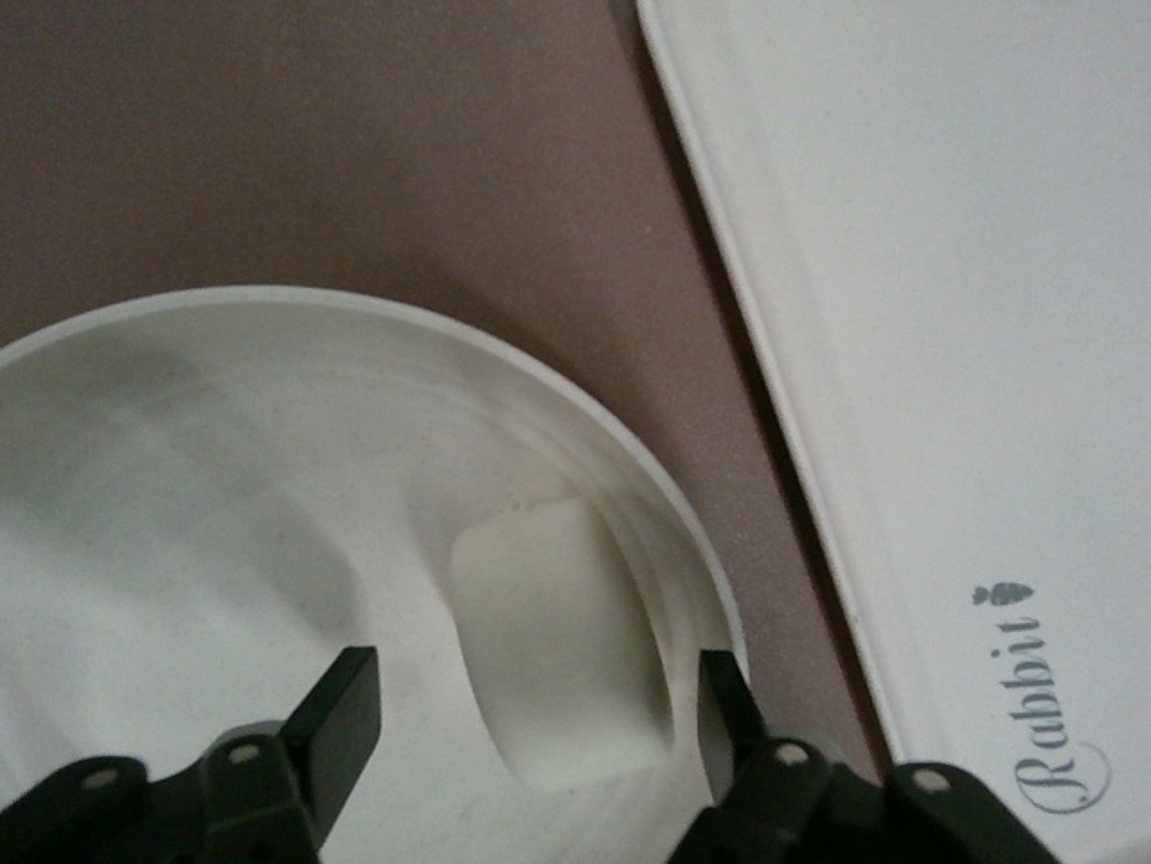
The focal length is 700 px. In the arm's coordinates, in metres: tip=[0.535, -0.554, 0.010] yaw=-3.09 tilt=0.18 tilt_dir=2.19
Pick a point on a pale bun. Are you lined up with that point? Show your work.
Pale bun: pixel (558, 657)
Going straight down, the gripper lands at: (537, 703)
Offset right in the image ~ 0.004 m
Offset up in the image ~ 0.021 m
Image right, in the arm's axes = (cos(yaw), sin(yaw)) = (cos(-3.09), sin(-3.09)) = (-0.999, -0.052)
Image up, in the arm's axes = (-sin(yaw), cos(yaw)) = (0.052, -0.999)
Move = offset right * image right + offset up * image up = 0.004 * (-0.999, -0.052) + 0.021 * (0.052, -0.999) = (-0.003, -0.021) m
New position = tip + move = (0.535, -0.554) + (-0.003, -0.021) = (0.532, -0.575) m
Length of the move = sqrt((-0.003)**2 + (-0.021)**2) = 0.021 m
Lined up (within 0.02 m)? 0.021 >= 0.02, so no
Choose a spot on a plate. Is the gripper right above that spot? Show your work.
Plate: pixel (216, 468)
Going straight down, the gripper lands at: (537, 703)
Offset right in the image ~ -0.069 m
Offset up in the image ~ 0.059 m
Image right, in the arm's axes = (cos(yaw), sin(yaw)) = (cos(-3.09), sin(-3.09)) = (-0.999, -0.052)
Image up, in the arm's axes = (-sin(yaw), cos(yaw)) = (0.052, -0.999)
Move = offset right * image right + offset up * image up = -0.069 * (-0.999, -0.052) + 0.059 * (0.052, -0.999) = (0.072, -0.055) m
New position = tip + move = (0.535, -0.554) + (0.072, -0.055) = (0.607, -0.609) m
Length of the move = sqrt(0.072**2 + (-0.055)**2) = 0.091 m
Lined up (within 0.02 m)? 0.091 >= 0.02, so no
